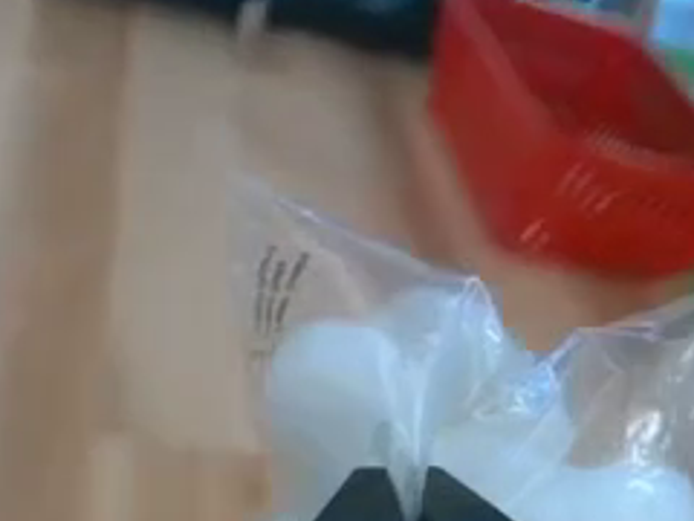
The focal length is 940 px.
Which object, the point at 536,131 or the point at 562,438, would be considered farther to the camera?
the point at 536,131

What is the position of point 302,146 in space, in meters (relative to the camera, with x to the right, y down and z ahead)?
(-0.019, -0.047, 0.398)

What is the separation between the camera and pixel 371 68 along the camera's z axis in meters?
0.494

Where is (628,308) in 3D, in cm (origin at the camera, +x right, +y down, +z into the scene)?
(11.3, 2.0, 37.8)

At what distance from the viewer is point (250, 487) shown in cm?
24.0

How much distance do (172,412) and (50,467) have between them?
0.038 metres

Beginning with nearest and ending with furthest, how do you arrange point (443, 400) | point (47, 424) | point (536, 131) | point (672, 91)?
point (443, 400), point (47, 424), point (536, 131), point (672, 91)

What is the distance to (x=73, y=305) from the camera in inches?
10.71

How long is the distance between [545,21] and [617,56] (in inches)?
1.81

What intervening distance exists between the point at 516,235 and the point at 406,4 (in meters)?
0.180

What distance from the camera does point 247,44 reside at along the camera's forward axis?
46.5 cm

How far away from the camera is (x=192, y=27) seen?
45.8 centimetres

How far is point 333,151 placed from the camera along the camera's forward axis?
0.405 metres

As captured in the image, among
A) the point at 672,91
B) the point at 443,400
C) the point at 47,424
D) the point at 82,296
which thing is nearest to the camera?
the point at 443,400

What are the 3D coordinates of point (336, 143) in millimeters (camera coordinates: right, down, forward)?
(-5, -50, 411)

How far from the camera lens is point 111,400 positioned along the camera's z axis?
0.247 meters

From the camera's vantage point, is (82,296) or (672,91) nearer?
(82,296)

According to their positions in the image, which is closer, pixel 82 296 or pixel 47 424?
pixel 47 424

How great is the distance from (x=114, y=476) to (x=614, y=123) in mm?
357

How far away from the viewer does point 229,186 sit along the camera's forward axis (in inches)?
13.95

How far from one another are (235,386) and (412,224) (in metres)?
0.134

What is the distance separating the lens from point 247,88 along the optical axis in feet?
1.401

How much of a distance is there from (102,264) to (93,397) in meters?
0.059
